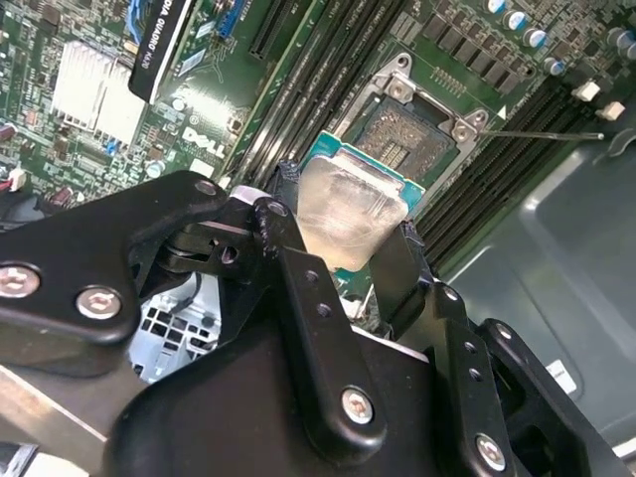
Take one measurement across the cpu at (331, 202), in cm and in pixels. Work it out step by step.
Real size ≈ 4.0 cm
Edge pixels: (297, 182), (387, 235)
Apparent size = √((387 - 297)² + (235 - 182)²) = 104 px
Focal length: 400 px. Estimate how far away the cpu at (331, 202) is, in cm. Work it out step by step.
Distance = focal length · real size / apparent size = 400 · 4.0 / 104 = 15.4 cm
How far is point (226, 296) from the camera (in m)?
0.107
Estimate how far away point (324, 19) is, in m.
0.195
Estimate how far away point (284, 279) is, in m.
0.082
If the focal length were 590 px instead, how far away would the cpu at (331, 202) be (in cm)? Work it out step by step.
Distance = focal length · real size / apparent size = 590 · 4.0 / 104 = 22.7 cm
